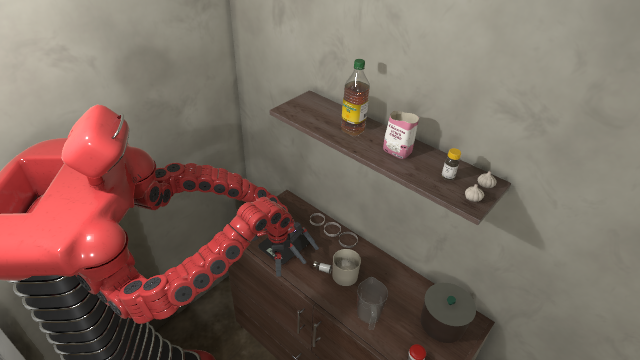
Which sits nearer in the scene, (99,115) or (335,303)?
(99,115)

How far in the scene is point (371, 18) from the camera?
146.5 centimetres

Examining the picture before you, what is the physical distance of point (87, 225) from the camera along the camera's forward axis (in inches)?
44.14

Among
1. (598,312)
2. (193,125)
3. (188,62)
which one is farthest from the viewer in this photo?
(193,125)

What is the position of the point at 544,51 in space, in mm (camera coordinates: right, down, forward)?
(606, -347, 1149)

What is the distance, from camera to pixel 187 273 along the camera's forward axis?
3.879ft

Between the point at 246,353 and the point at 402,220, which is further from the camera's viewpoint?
the point at 246,353

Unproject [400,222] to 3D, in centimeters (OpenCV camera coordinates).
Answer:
(35.0, 18.5, 184.9)

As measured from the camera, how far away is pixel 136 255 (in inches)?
86.08

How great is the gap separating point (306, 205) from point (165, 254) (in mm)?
836

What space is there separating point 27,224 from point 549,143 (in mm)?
1466

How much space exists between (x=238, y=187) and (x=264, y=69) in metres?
0.623

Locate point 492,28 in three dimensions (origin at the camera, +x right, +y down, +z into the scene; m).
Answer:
(0.491, -0.432, 1.211)

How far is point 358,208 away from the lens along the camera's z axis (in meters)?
1.998

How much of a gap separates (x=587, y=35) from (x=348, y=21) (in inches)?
30.16

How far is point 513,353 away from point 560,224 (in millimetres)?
708

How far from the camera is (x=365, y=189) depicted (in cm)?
190.2

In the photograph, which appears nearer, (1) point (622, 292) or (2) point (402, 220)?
(1) point (622, 292)

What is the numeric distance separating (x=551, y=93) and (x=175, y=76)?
1.479 m

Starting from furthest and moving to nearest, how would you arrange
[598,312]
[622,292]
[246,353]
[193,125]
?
1. [246,353]
2. [193,125]
3. [598,312]
4. [622,292]

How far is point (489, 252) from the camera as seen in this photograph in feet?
5.240

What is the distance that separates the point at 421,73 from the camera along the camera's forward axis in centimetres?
143.4

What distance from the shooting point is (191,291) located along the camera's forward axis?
46.59 inches
